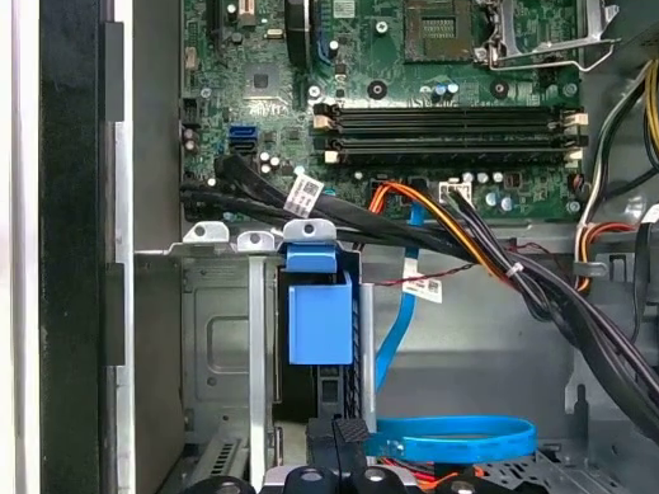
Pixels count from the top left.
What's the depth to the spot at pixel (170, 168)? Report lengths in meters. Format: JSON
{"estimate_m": 0.275}
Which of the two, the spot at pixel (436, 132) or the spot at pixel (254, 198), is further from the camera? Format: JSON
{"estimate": "spot at pixel (436, 132)"}
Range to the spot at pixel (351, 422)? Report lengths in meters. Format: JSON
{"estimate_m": 0.158}
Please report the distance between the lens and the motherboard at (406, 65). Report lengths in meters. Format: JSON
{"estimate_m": 0.314}
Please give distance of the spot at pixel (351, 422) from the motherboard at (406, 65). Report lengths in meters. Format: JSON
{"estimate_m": 0.232}
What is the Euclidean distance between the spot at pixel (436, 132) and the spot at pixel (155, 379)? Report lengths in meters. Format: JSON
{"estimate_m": 0.210}
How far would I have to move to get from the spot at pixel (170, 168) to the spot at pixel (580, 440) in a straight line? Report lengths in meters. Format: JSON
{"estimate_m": 0.303}
